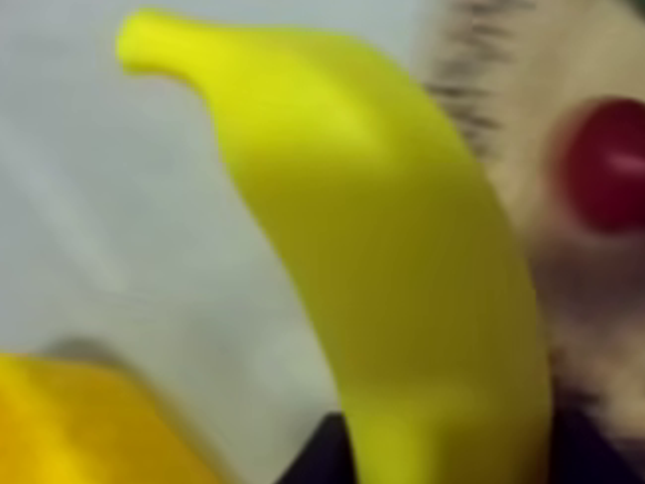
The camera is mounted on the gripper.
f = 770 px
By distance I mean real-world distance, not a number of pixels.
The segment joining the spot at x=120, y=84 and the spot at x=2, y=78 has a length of 11.5 centimeters.
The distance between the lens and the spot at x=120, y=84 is 43.3 centimeters.
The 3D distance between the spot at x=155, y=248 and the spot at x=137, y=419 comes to 10.4 centimeters.
